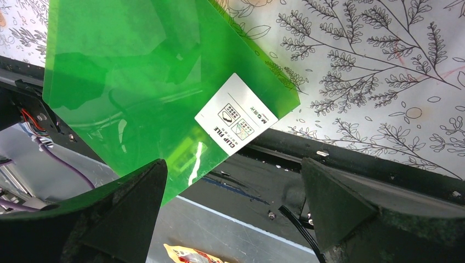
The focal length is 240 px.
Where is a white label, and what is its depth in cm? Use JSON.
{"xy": [234, 117], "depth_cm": 21.1}
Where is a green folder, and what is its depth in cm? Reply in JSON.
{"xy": [144, 55], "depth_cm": 23.4}
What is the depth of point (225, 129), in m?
0.223
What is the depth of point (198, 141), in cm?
25.3
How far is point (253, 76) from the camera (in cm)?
18.4
